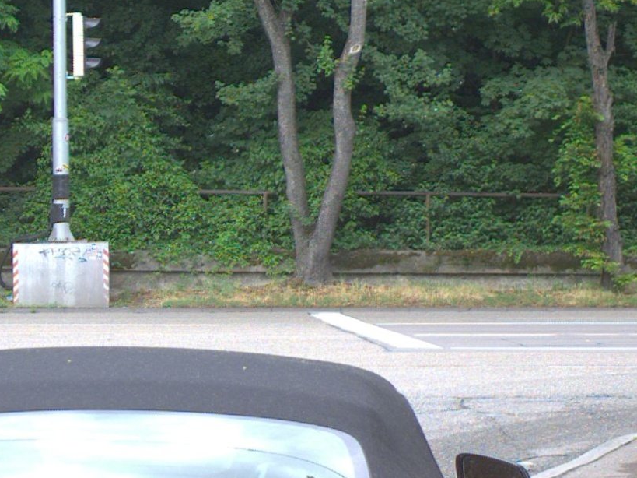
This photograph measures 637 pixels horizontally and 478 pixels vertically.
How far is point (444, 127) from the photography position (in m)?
41.7

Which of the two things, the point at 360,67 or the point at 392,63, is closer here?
the point at 360,67

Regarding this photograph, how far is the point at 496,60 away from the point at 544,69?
3.68ft

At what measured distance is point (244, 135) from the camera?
140 feet

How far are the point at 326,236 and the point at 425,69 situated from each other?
292 centimetres

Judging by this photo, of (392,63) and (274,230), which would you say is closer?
(274,230)

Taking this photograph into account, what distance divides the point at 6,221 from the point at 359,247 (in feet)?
17.9

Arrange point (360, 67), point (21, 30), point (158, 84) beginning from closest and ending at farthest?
point (360, 67)
point (158, 84)
point (21, 30)

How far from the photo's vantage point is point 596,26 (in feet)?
142

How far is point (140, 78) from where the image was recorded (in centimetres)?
4107

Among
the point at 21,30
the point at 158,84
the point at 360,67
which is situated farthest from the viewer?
the point at 21,30

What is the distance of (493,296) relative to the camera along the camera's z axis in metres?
39.9

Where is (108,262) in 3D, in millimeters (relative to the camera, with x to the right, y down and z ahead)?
(-3081, 349, 39030)

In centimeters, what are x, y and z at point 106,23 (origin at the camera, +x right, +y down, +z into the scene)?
(-314, -317, 3961)

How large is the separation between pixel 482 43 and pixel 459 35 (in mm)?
558

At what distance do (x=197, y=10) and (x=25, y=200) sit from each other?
5850 mm

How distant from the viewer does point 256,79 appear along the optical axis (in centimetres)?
4408

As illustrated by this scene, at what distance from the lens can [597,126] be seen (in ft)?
133

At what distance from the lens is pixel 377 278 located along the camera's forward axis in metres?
40.9

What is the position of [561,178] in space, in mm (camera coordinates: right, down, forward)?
(3769, -925, 41635)

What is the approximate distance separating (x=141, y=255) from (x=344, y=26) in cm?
536

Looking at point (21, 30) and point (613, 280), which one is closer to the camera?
point (613, 280)

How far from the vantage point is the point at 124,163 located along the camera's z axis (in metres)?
41.1
